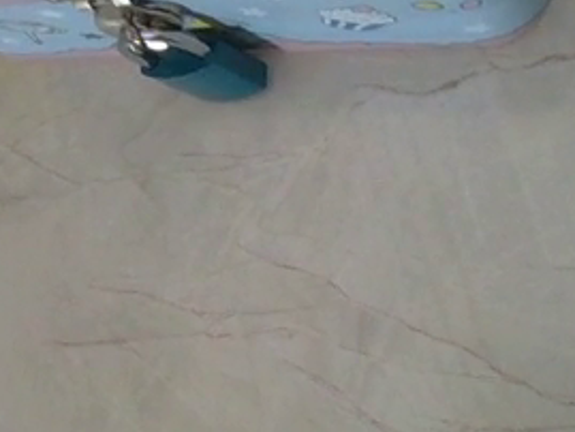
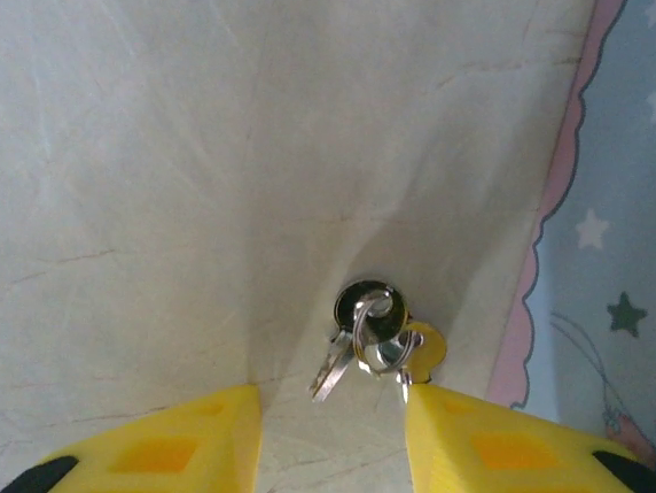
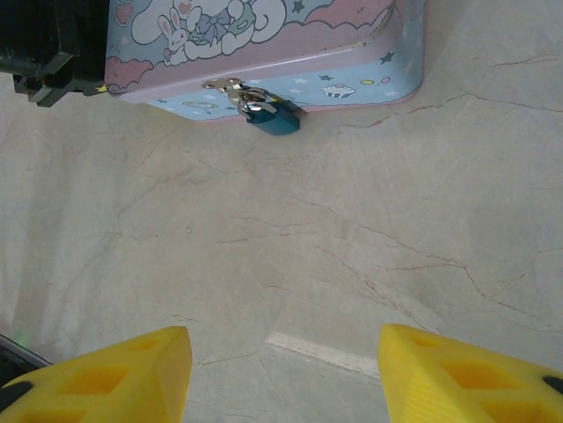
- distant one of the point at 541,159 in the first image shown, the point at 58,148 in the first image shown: the point at 58,148 in the first image shown
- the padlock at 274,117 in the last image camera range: 202 millimetres
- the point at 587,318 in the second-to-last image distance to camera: 77 millimetres
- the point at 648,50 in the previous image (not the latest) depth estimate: 66 millimetres
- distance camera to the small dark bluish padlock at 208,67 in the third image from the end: 213 millimetres
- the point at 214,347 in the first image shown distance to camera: 231 millimetres
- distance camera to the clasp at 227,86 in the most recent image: 175 millimetres
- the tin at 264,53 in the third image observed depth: 148 millimetres
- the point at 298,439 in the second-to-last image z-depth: 101 millimetres
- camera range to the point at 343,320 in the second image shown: 89 millimetres
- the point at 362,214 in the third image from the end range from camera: 219 millimetres
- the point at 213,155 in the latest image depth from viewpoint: 261 millimetres
